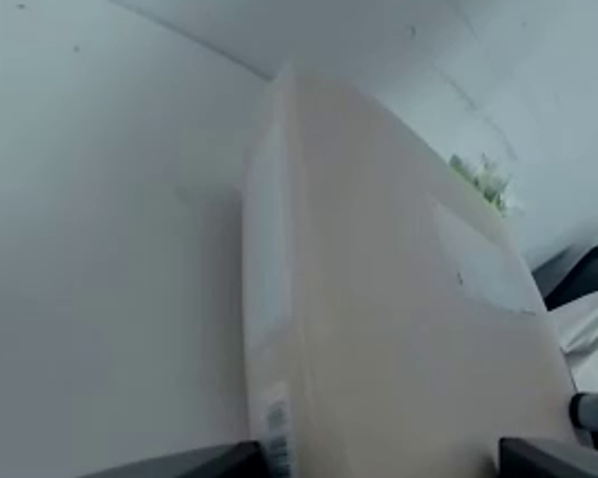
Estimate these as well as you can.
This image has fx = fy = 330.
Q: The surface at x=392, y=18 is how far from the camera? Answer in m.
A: about 0.336 metres
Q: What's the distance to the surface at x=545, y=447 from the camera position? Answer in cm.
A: about 5.5 centimetres
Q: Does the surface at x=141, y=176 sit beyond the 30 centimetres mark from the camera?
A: no
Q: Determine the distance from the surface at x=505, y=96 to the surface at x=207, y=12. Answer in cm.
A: about 41.7 centimetres
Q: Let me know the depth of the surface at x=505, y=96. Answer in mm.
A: about 434 millimetres
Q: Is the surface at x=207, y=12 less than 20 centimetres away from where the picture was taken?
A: no
